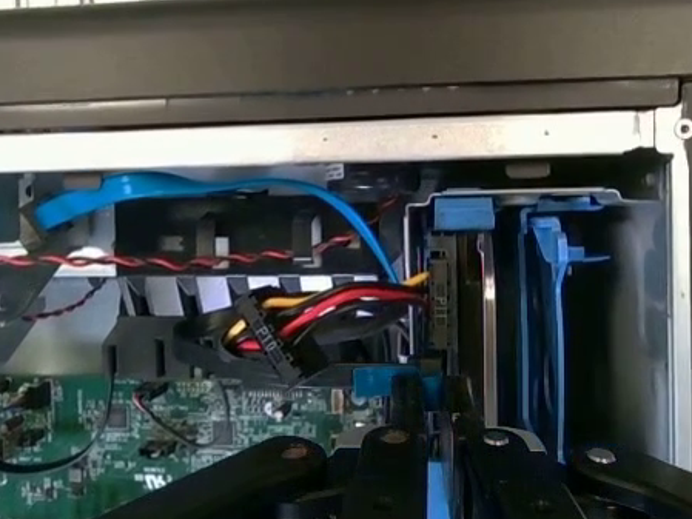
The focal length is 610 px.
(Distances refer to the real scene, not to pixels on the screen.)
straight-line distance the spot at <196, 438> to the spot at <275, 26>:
240 mm
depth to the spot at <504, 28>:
145 mm
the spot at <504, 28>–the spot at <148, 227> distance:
155 mm
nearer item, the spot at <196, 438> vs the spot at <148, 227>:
the spot at <148, 227>
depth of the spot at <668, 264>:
150 mm
